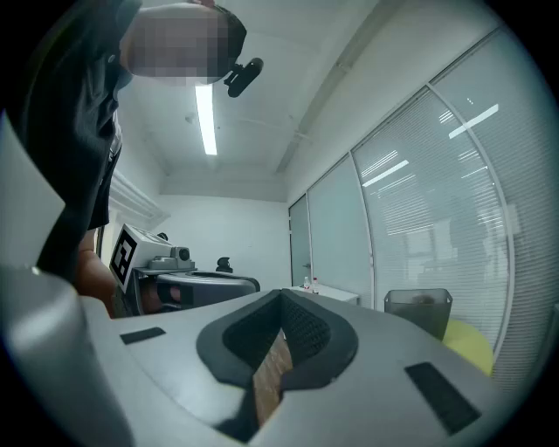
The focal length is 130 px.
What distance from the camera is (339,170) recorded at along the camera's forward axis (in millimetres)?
1578

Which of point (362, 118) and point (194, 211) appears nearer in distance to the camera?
point (362, 118)

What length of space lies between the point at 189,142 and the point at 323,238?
3.16 m

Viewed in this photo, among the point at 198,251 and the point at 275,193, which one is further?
the point at 275,193

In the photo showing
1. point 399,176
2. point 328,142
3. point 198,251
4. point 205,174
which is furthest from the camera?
point 205,174

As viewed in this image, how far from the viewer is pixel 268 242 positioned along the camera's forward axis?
2963 millimetres

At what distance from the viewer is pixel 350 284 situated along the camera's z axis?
1279mm

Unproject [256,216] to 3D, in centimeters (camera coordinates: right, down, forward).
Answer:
(-56.7, -15.2, 304.5)

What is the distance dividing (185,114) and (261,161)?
2.00 metres

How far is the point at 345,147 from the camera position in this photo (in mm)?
1445

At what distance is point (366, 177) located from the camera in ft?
3.89

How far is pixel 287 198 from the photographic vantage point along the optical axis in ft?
10.75

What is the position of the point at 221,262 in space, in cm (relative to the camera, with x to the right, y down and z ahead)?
(-106.1, 71.6, 219.6)

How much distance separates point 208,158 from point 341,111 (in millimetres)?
2614

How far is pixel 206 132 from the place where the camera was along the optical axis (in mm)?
1455

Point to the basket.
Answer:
(419, 307)

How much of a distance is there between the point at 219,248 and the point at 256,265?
2.873ft

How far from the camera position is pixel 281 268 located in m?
2.88
